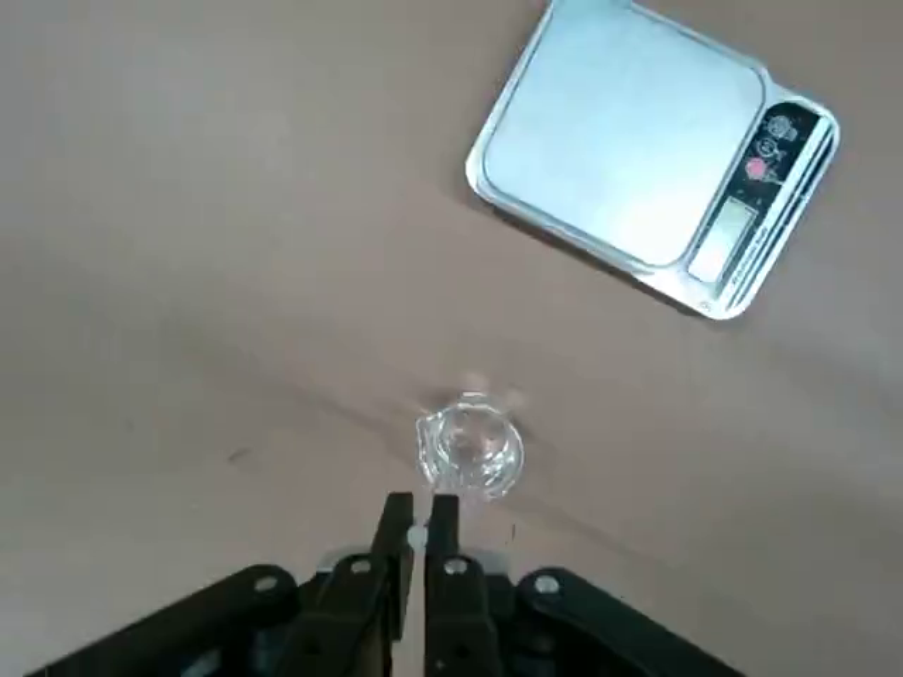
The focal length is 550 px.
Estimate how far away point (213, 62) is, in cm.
38.1
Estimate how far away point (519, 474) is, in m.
0.38
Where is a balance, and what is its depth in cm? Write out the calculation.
Location: (638, 140)
Edges: (512, 74), (794, 222)
Size in the image = √((794 − 512)² + (222 − 74)²) = 318 px
Real size ≈ 20.0 cm
Distance = focal length × real size ÷ size in the image = 550 × 20.0 ÷ 318 = 34.6 cm
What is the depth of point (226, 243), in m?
0.39
